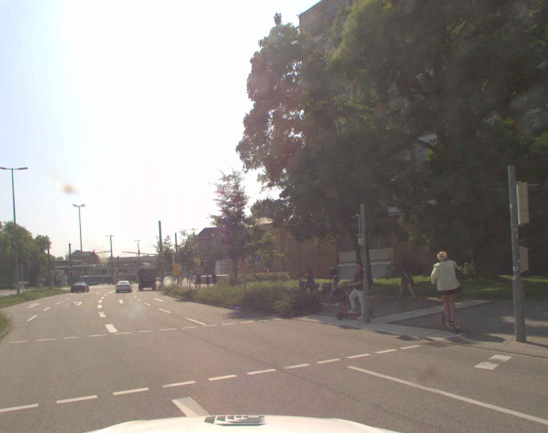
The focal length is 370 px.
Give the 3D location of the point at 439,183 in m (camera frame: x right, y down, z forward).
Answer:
(6.79, -1.25, 16.78)

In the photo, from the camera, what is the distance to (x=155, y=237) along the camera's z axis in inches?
1996

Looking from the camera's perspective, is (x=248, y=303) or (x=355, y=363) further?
(x=248, y=303)

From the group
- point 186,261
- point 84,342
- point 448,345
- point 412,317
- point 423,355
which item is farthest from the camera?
point 186,261

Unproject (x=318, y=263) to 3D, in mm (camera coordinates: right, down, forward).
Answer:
(4545, 4973, 39151)

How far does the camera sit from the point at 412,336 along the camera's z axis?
8.79m

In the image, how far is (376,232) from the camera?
782 inches

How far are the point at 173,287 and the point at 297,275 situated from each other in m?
13.7

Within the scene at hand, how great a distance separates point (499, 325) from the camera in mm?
9382

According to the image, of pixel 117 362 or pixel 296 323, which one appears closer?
pixel 117 362

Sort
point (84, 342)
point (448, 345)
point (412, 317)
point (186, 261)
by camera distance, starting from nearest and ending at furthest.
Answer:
point (448, 345) → point (84, 342) → point (412, 317) → point (186, 261)

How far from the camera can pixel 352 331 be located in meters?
9.85

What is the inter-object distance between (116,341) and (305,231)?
1664cm

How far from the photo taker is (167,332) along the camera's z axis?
1023cm

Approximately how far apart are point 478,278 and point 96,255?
50526 millimetres

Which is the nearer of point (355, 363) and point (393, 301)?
point (355, 363)

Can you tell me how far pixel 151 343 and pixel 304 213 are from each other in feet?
48.8

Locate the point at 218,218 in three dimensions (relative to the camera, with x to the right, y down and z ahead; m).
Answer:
(-2.69, 0.11, 17.65)

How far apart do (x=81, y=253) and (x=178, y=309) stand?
42.2 meters

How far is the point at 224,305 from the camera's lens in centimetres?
1857

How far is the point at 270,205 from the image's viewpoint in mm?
24779

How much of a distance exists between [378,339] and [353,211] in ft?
37.6

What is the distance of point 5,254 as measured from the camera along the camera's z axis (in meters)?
13.1
